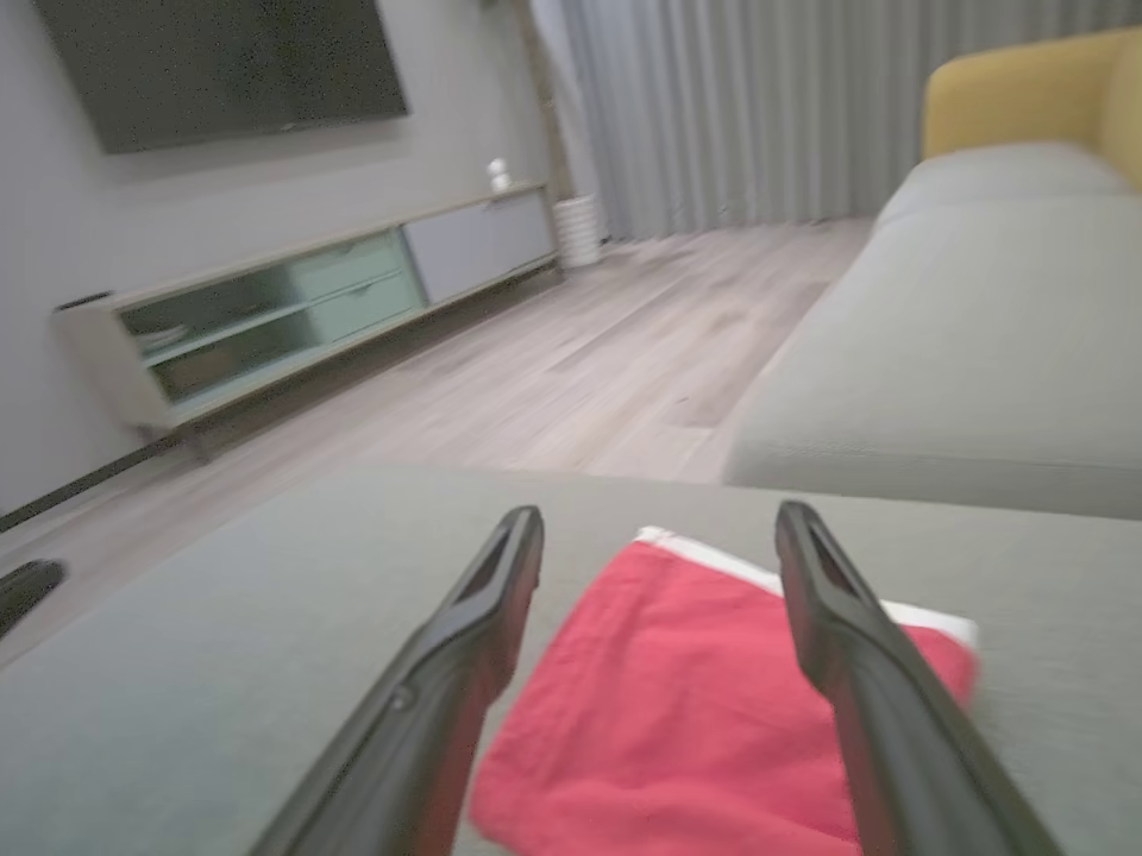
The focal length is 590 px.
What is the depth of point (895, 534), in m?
0.36
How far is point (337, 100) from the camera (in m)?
2.17
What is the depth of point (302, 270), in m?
1.91
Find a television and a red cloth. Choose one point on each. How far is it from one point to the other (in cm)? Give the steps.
Television: pixel (193, 69), depth ≈ 176.1 cm
Red cloth: pixel (664, 753), depth ≈ 20.5 cm
Difference across the image ≈ 198.9 cm
Depth difference = 176.1 − 20.5 = 155.6 cm
Total distance = √(difference across the image² + depth difference²) = √(198.9² + 155.6²) = 252.5 cm
